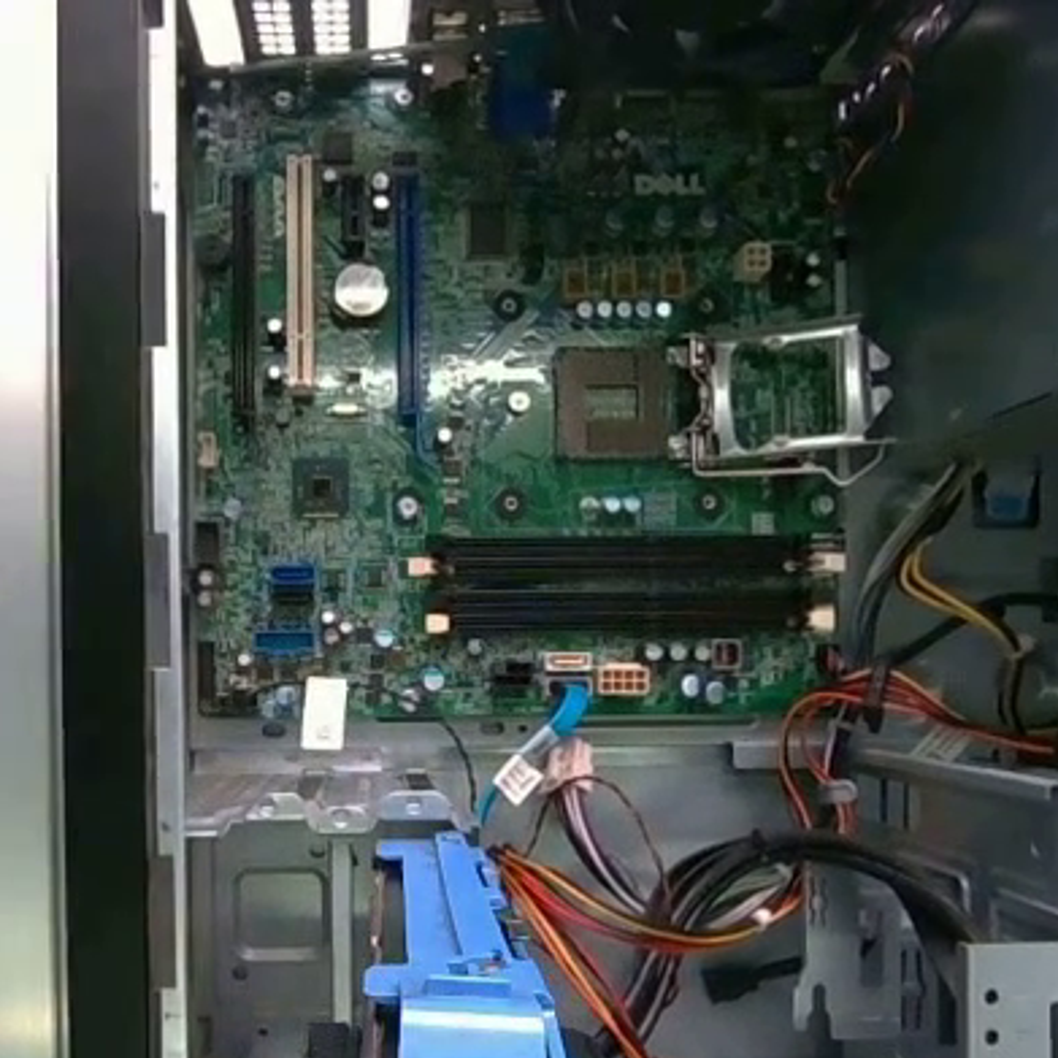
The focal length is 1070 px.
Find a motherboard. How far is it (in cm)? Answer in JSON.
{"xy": [464, 271], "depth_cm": 40.1}
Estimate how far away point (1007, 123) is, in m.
0.305
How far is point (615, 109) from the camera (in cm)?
40.1
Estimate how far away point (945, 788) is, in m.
0.329
